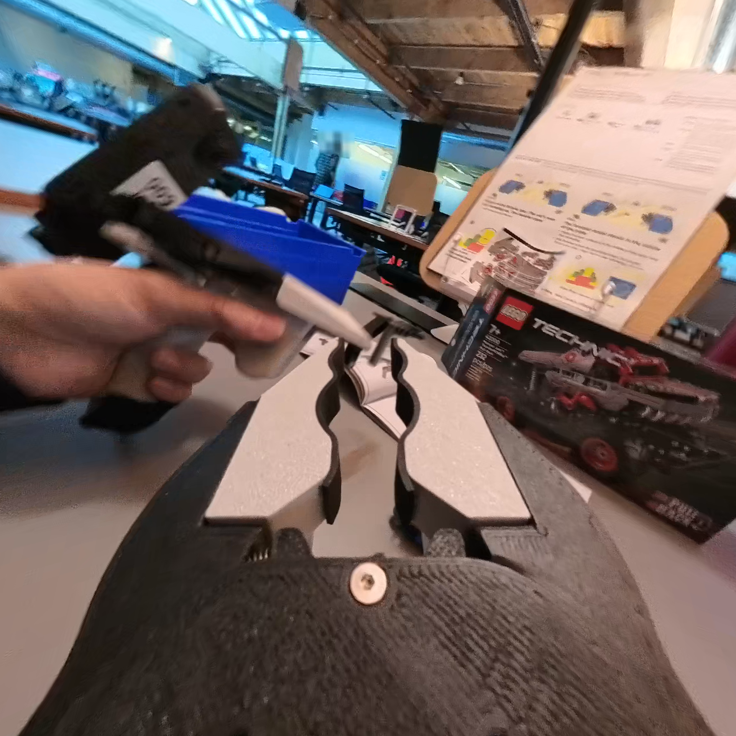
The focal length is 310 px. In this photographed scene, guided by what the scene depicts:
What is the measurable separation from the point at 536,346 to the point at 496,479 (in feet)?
1.01

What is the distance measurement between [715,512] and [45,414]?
516mm

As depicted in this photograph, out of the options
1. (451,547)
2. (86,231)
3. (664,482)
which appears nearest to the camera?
(451,547)

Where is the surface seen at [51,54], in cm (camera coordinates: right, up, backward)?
(-427.7, 424.6, -417.9)

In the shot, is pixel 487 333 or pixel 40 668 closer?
pixel 40 668

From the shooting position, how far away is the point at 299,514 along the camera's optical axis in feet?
0.22

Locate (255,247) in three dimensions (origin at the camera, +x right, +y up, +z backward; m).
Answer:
(-0.143, 0.153, -0.393)

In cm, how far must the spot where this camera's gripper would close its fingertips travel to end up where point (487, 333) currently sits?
25.6

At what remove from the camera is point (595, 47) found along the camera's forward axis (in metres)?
4.00

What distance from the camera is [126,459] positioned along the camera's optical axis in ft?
0.61

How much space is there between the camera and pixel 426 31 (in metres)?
4.82

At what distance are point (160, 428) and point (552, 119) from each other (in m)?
0.70

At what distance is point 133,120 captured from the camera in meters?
0.17

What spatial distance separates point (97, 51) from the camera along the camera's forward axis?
444.6cm

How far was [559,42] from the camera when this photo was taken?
0.69 meters

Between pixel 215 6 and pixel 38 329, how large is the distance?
24.679 ft

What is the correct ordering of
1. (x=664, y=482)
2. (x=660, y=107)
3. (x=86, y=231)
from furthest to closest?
(x=660, y=107), (x=664, y=482), (x=86, y=231)

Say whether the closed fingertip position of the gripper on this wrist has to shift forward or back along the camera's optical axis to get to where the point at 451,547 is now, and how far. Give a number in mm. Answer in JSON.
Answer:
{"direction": "back", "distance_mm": 95}

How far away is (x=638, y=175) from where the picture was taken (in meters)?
0.42

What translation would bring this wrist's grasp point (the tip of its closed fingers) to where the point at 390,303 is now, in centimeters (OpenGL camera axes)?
(5.0, 12.9, -53.0)

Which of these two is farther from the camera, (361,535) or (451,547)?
(361,535)

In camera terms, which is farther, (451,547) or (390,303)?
(390,303)

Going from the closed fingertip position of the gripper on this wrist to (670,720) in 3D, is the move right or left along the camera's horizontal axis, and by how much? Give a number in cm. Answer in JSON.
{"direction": "right", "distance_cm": 3.9}

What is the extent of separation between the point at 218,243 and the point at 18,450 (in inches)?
6.34

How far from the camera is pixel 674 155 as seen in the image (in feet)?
1.36

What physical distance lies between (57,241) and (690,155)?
67.2 cm

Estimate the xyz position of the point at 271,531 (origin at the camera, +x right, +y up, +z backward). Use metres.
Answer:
(-0.020, -0.033, -0.063)
